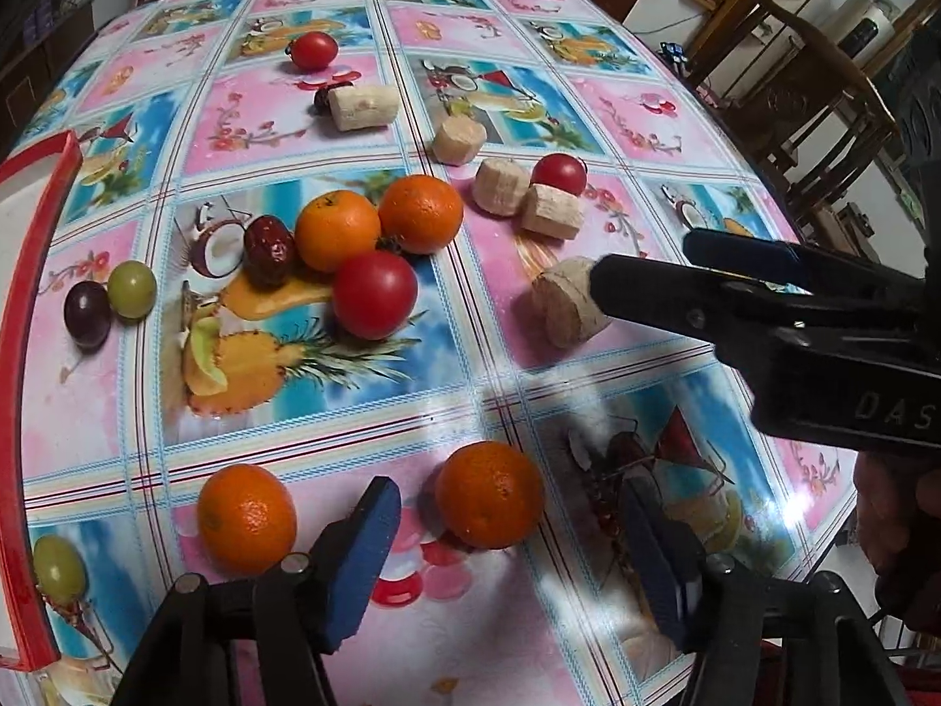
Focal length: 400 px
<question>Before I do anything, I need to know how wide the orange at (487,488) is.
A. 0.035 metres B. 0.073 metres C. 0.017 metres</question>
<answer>A.</answer>
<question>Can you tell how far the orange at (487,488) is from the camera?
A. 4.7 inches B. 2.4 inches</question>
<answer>A.</answer>
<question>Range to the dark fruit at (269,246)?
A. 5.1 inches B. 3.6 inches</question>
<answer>A.</answer>
